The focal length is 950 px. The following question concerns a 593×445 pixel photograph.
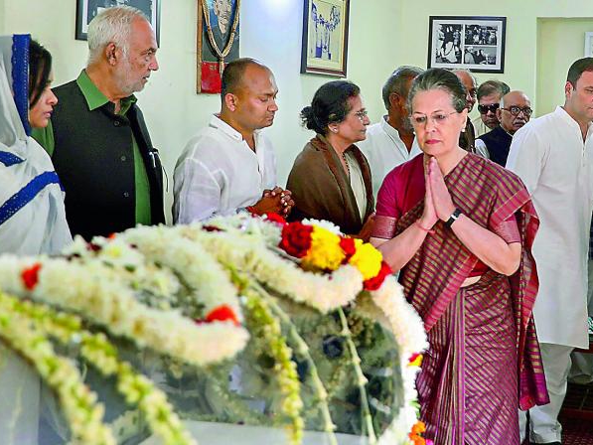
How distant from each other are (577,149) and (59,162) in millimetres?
2696

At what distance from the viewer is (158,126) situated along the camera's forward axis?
535 cm

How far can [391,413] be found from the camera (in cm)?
232

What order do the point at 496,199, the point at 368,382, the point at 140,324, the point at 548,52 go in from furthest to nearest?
the point at 548,52 > the point at 496,199 > the point at 368,382 > the point at 140,324

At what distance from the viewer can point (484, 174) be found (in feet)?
11.0

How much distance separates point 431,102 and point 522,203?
0.47m

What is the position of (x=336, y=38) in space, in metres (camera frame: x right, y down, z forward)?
(0.33, -1.53, 7.90)

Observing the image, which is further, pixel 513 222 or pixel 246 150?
pixel 246 150

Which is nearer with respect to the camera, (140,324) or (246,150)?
(140,324)

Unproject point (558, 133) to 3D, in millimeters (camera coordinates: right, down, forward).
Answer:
(1385, -470, 4999)

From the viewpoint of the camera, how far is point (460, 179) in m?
3.35

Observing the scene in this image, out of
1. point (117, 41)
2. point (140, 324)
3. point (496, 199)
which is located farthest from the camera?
point (117, 41)

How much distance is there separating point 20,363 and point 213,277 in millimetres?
393

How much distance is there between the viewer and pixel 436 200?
3.22 metres

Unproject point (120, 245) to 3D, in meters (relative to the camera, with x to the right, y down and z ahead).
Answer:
(-0.34, 0.04, 1.83)

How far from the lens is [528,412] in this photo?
4.98m

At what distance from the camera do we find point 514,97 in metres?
6.59

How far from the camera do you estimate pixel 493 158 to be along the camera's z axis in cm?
635

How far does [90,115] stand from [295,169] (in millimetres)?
1008

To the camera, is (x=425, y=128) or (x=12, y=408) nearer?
(x=12, y=408)

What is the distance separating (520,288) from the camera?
3451 mm

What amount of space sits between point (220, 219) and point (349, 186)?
2093 millimetres

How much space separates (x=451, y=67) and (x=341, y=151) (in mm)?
5224
